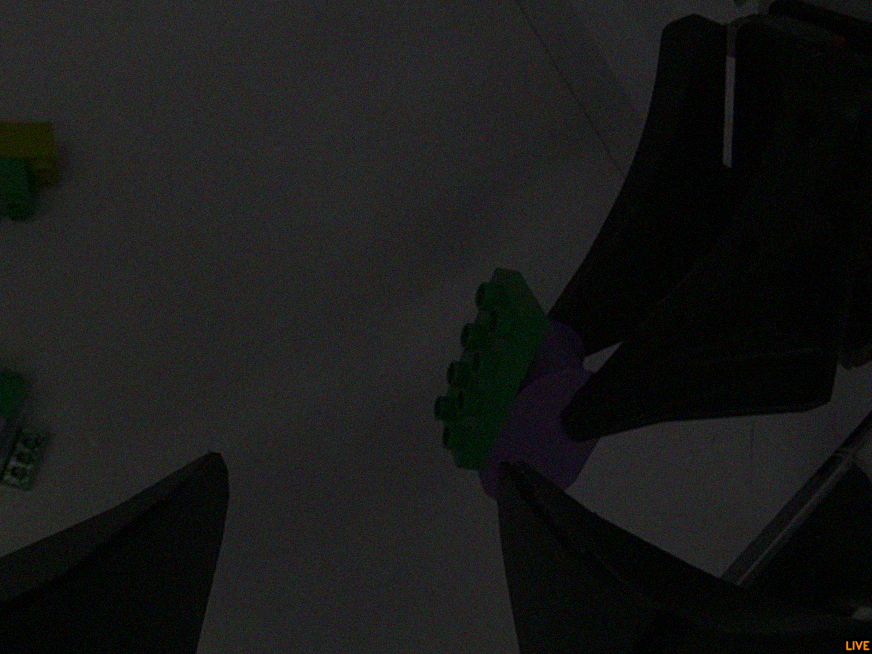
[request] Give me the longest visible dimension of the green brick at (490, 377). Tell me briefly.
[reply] A ruler laid along the green brick at (490, 377) would read about 6.5 cm.
